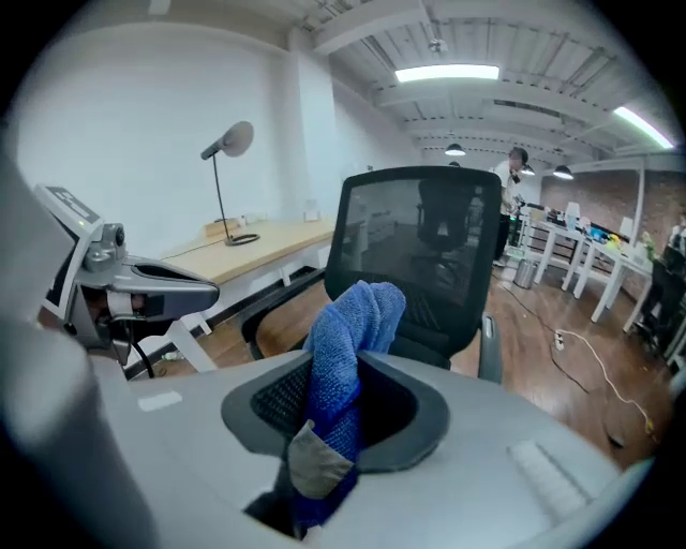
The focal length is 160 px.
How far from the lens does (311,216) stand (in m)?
0.960

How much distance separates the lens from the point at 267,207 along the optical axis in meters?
1.424

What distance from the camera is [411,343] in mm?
499

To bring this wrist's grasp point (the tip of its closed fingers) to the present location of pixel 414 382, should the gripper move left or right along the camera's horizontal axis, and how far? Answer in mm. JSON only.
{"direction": "right", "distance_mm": 40}

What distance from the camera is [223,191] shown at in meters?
1.071

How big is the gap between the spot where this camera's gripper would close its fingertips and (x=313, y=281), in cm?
45.6

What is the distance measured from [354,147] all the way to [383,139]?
1.198 metres

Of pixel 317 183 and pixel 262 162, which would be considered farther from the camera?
pixel 317 183

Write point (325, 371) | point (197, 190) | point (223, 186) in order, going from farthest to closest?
point (223, 186), point (197, 190), point (325, 371)

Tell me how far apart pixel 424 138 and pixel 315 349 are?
18.750 ft

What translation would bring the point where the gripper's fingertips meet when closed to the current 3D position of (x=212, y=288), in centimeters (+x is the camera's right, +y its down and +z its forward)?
(-12.8, -3.3, 3.8)

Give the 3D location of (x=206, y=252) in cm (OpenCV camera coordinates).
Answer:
(-60.2, -7.7, 60.1)

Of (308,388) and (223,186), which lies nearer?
(308,388)

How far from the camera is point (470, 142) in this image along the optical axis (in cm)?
291.9

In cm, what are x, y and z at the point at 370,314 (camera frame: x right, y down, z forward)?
(2.1, 3.1, 10.9)

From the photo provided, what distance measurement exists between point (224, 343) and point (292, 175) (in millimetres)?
1665

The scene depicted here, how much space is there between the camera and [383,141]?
9.264ft

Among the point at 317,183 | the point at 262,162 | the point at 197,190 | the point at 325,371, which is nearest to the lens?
the point at 325,371

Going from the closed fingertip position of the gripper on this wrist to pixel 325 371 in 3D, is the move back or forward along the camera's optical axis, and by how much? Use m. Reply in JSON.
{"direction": "back", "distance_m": 0.024}

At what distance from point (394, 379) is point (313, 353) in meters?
0.052

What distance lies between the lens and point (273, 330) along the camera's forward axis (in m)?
1.179

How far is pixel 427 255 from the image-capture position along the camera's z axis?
1.293 ft

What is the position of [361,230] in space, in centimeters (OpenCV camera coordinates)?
(7.0, -12.9, 51.2)

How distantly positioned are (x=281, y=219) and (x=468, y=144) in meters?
5.187

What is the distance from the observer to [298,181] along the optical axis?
1482 mm

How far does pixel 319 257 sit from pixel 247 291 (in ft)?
2.798

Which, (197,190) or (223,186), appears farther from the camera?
(223,186)
